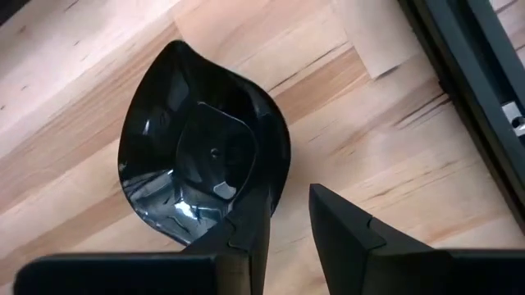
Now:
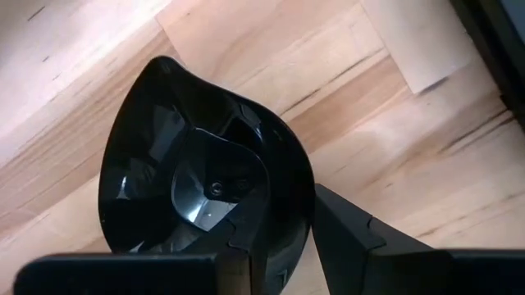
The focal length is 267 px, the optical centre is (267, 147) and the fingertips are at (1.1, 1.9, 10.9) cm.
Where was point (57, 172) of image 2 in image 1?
[81, 137]
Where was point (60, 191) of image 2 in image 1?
[82, 153]
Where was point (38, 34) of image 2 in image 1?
[72, 23]
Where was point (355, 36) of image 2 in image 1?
[326, 31]
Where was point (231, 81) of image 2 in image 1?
[228, 64]
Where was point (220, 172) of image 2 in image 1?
[217, 140]
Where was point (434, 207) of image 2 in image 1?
[387, 172]
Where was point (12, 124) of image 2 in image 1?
[45, 97]
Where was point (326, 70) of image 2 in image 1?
[303, 57]
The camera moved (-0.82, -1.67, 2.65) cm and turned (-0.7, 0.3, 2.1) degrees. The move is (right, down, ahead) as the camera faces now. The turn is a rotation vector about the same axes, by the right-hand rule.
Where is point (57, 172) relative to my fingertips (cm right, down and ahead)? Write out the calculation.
Match in image 1: (81, 137)
Lens distortion: small
With the camera's turn undone = (81, 137) rotated by (0.7, -0.3, -2.1) degrees = (79, 141)
Parallax in y = 141 - 172 = -31 px
Pixels from centre = 141 - 147 = -6 px
Depth = (focal length * move down - pixels from centre * move ahead) / parallax = (267 * (-1.67) - (-6) * 2.65) / (-31) = (-445.89 - (-15.9)) / (-31) = -429.99 / (-31) = 13.9 cm
Right of the camera: about -11.1 cm
Down from the camera: about 1.3 cm
Offset = (right, down, depth) - fingertips = (-11.1, 1.3, 13.9) - (1.1, 1.9, 10.9) = (-12.2, -0.6, 3.0) cm
Is that point where the fingertips would close? no
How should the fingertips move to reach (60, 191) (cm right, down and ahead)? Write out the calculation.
Match in image 1: (82, 153)
Lens distortion: small
With the camera's turn undone = (82, 153) rotated by (0.7, -0.3, -2.1) degrees = (80, 157)
Parallax in y = 157 - 191 = -34 px
Pixels from centre = 157 - 147 = 10 px
Depth = (focal length * move down - pixels from centre * move ahead) / parallax = (267 * (-1.67) - 10 * 2.65) / (-34) = (-445.89 - 26.5) / (-34) = -472.39 / (-34) = 13.9 cm
Right of the camera: about -11.0 cm
Down from the camera: about 2.3 cm
Offset = (right, down, depth) - fingertips = (-11.0, 2.3, 13.9) - (1.1, 1.9, 10.9) = (-12.1, 0.4, 3.0) cm
Is that point where the fingertips would close? no
